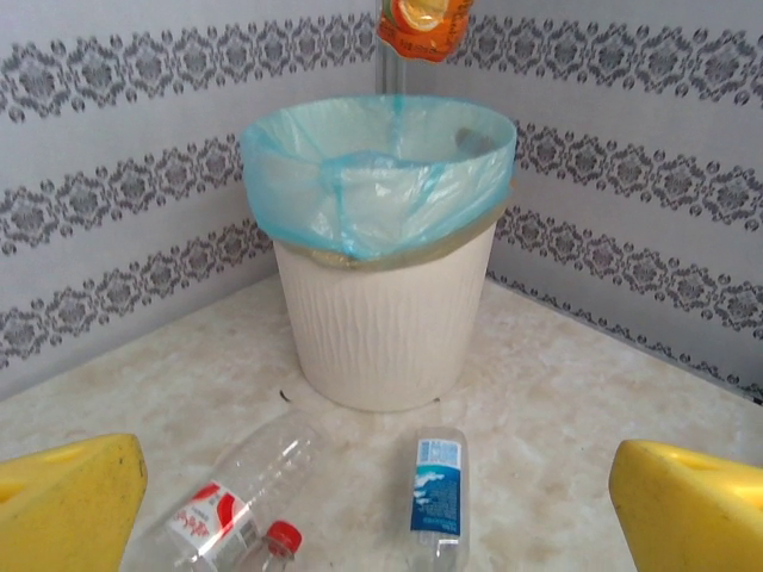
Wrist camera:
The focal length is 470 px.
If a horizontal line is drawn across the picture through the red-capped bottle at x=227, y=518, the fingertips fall above it.
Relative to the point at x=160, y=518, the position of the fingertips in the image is higher.
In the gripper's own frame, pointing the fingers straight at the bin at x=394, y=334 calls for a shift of 2 cm to the right and 17 cm down.
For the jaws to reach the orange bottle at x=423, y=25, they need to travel 3 cm to the right, 9 cm up and 29 cm forward.
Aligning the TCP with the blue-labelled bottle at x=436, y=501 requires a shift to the right.
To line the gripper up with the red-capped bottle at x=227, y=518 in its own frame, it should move 12 cm to the left and 26 cm down.
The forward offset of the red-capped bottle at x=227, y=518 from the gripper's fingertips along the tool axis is 19 cm.
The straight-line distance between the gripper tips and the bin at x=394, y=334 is 37 cm.
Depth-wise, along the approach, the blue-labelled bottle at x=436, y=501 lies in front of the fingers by 21 cm.
